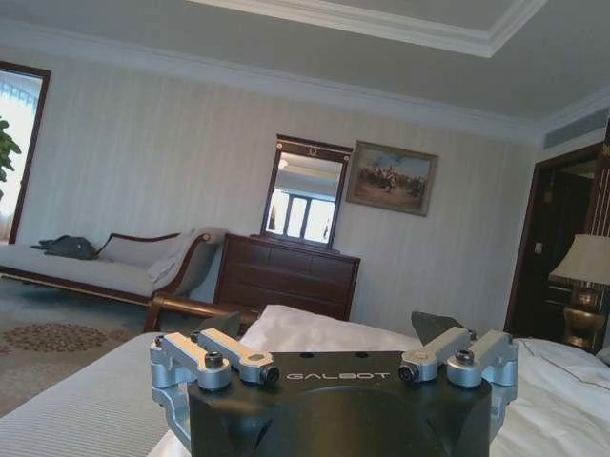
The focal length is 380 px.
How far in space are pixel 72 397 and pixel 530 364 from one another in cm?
151.9

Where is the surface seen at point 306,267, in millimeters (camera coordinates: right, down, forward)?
(-8, 284, 3162)

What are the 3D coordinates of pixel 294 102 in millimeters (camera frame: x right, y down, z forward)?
(-120, -1271, 3646)

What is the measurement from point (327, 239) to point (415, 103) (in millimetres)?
1565

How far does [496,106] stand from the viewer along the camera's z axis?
3.440 m

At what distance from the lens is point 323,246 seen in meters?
3.582

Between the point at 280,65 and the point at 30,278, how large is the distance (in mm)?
2739

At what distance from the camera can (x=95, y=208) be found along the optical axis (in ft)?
11.845

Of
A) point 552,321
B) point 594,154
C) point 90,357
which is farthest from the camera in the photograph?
point 552,321

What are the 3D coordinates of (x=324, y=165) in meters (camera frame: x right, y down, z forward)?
(0.164, -0.651, 3.604)

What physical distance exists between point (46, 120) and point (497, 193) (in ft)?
14.573

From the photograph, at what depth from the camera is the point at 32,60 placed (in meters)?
3.644

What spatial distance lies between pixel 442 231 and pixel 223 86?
2.552 meters

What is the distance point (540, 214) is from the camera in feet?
11.424

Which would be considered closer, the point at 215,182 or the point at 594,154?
the point at 594,154

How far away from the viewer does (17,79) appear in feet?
12.141

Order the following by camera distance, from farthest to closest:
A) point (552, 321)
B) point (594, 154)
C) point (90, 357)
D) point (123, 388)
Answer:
point (552, 321) → point (594, 154) → point (90, 357) → point (123, 388)

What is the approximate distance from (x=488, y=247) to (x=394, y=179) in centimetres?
112.2

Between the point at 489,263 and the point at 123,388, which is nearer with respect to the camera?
the point at 123,388

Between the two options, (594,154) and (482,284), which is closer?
(594,154)

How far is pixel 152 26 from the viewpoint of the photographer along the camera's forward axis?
3121mm

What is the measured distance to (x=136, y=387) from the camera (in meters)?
1.079

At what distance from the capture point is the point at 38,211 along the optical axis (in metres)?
3.603
